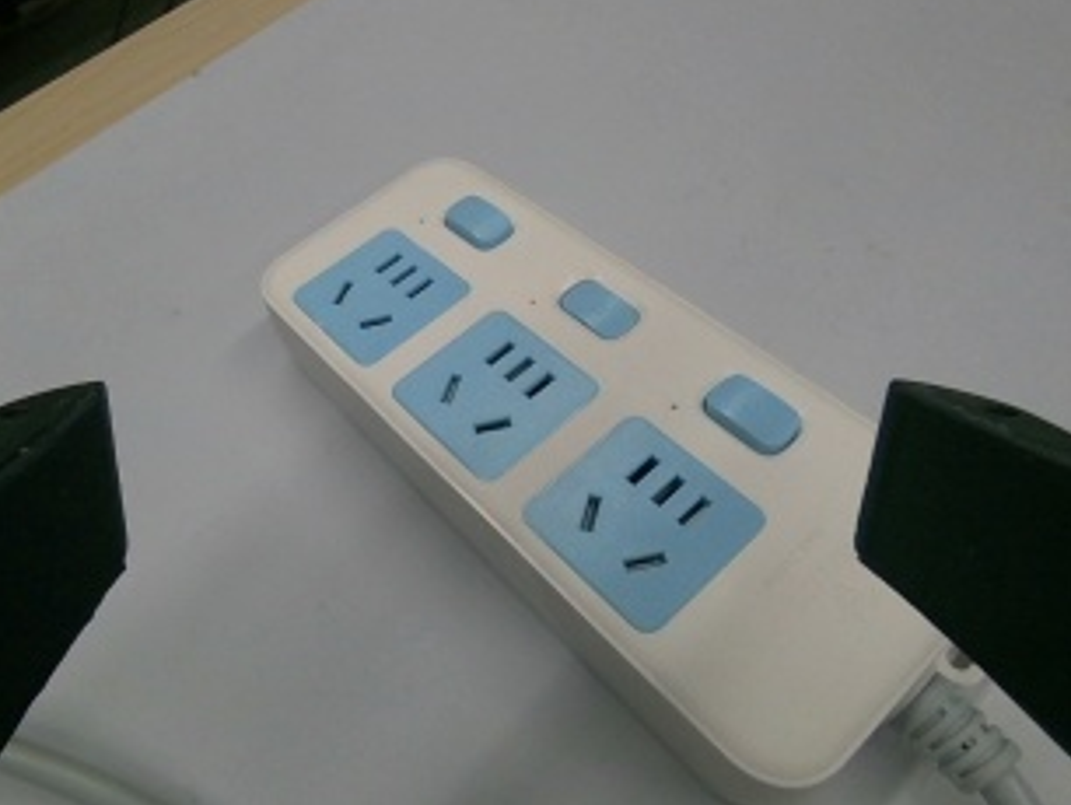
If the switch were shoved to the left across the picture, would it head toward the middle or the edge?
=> The middle.
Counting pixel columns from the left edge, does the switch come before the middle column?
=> No.
